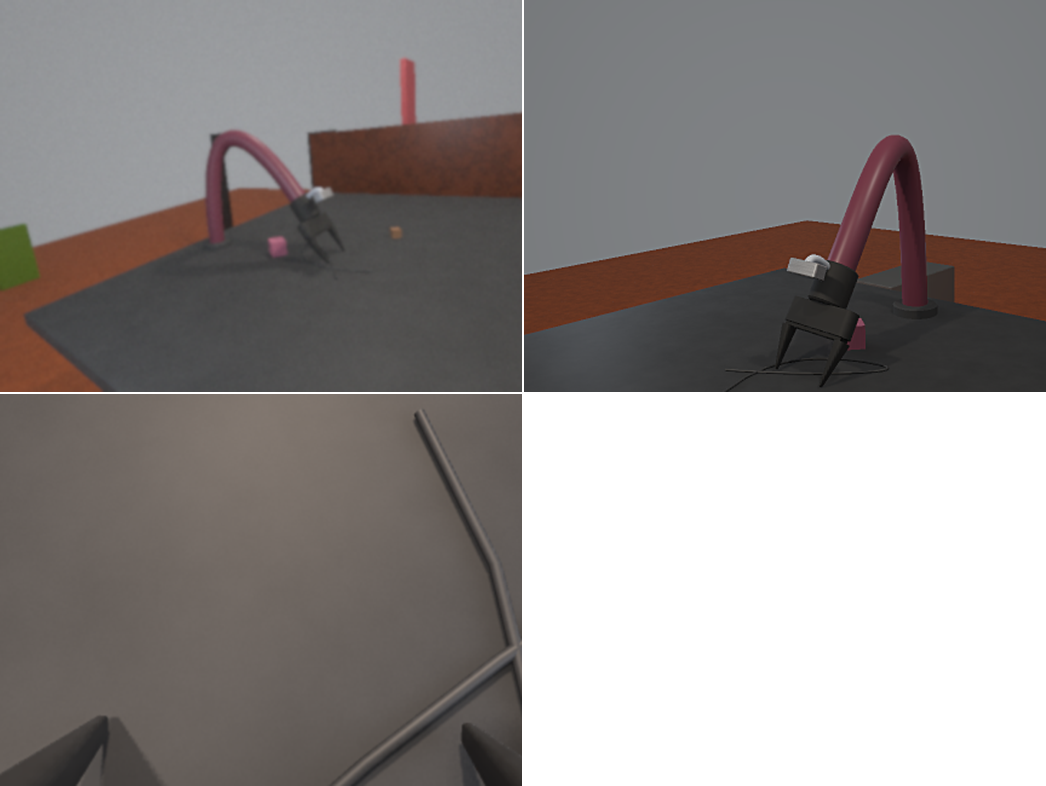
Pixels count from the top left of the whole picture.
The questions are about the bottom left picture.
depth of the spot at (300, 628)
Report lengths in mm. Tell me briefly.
I'd estimate 166 millimetres.
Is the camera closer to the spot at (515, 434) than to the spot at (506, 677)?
no
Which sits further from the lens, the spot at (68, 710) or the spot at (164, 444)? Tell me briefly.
That's the spot at (164, 444).
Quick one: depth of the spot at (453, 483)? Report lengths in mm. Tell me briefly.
Estimated at 179 millimetres.
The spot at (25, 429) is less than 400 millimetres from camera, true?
yes
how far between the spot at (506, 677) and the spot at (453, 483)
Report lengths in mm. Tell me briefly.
65 millimetres or so.
